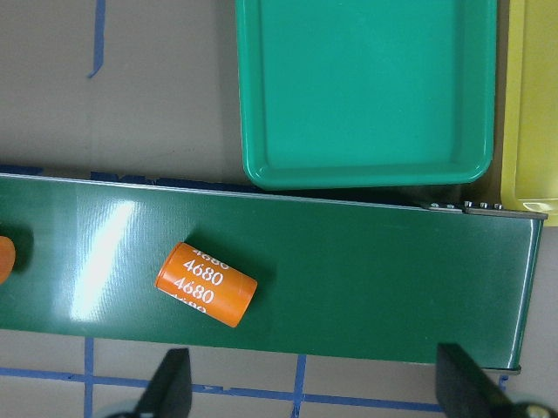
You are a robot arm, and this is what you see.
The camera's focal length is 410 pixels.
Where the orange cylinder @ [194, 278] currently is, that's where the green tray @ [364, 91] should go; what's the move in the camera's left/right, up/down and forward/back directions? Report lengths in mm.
Left: 164 millimeters, down: 183 millimeters, back: 60 millimeters.
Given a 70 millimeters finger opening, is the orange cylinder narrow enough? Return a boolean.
True
